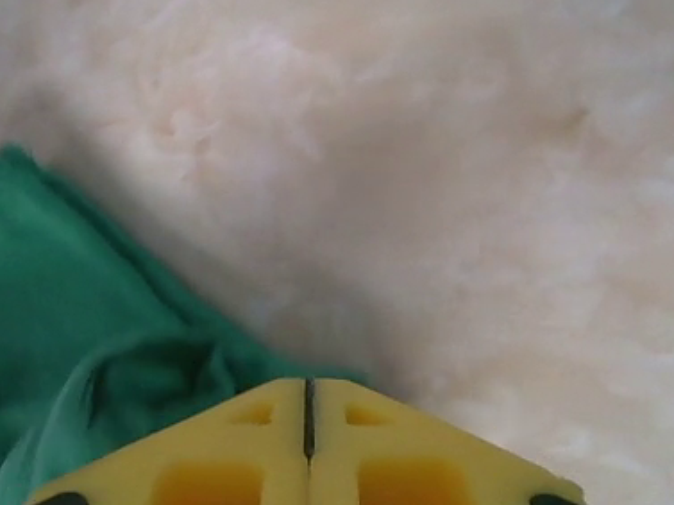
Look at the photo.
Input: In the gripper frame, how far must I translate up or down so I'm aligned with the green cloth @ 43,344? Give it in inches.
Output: Down by 4.9 inches.
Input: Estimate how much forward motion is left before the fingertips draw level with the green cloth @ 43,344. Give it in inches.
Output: About 6.2 inches.
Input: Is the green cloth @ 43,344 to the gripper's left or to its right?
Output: Left.
